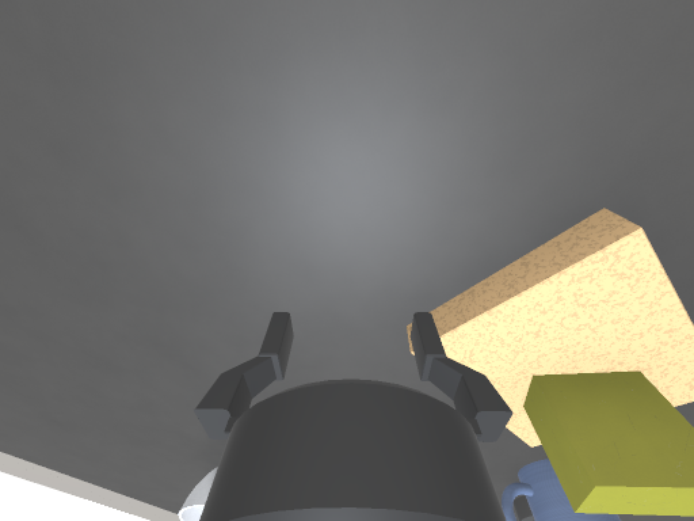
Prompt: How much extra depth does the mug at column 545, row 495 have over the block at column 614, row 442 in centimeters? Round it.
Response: 13

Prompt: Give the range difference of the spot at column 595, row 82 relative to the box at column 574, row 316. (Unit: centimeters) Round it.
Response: -4

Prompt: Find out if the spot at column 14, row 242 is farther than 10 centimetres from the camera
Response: yes

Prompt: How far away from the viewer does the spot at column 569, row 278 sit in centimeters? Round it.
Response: 13

